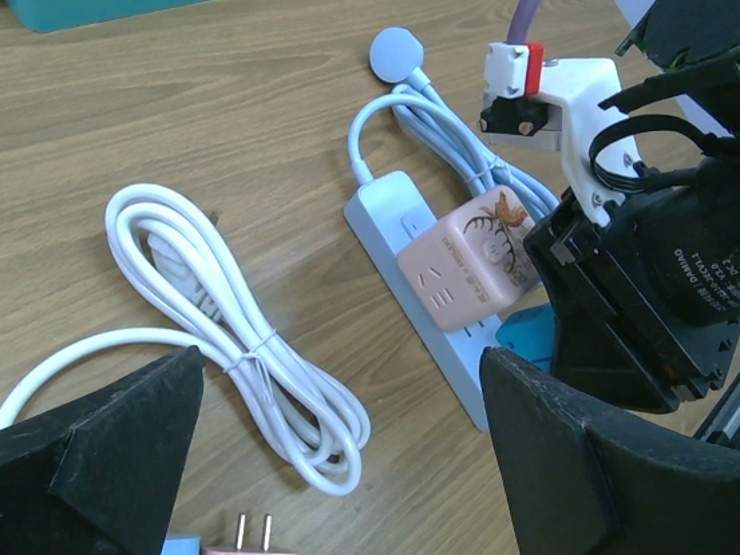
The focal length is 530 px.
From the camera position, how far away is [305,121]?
0.352m

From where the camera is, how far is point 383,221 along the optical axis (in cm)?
31.7

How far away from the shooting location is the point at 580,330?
246mm

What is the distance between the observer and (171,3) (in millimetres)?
330

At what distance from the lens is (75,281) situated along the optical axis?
0.827 feet

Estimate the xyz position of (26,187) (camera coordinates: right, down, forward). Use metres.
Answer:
(-0.170, -0.044, 0.256)

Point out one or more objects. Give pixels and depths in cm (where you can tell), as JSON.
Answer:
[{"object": "coiled white cable", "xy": [240, 360]}, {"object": "pale blue power strip", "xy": [391, 219], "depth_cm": 32.0}]

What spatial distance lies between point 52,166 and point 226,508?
19.4cm

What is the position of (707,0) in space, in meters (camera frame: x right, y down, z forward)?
(0.085, -0.070, 0.135)

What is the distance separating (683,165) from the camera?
569mm

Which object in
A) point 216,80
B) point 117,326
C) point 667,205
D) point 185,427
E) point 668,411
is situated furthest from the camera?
point 216,80

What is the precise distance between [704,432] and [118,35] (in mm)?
526

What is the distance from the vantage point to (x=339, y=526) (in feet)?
0.888

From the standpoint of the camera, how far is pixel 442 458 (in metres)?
0.313

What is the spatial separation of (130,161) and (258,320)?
11.9 centimetres

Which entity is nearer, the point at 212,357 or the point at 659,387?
the point at 659,387

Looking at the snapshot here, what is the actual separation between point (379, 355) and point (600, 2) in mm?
529

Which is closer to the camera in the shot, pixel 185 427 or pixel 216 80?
pixel 185 427
